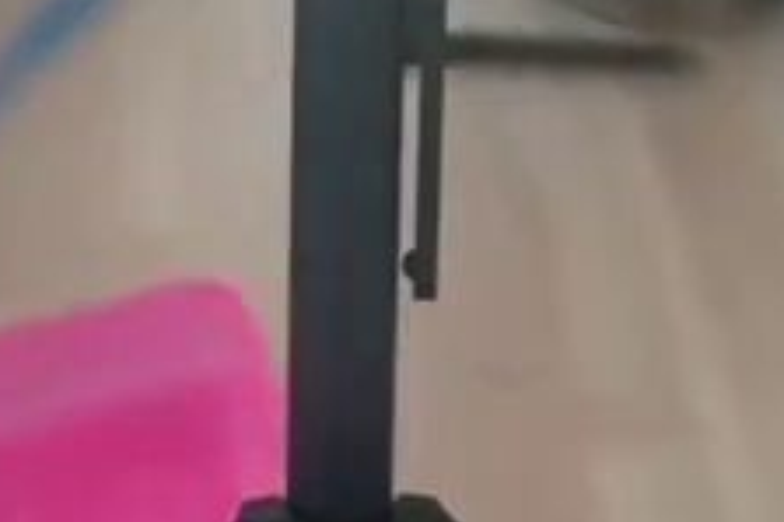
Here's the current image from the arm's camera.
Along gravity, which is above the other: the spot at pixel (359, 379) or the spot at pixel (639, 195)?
the spot at pixel (359, 379)
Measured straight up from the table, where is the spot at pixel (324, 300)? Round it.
22 cm
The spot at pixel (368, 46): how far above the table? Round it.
23 cm
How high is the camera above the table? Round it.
30 cm
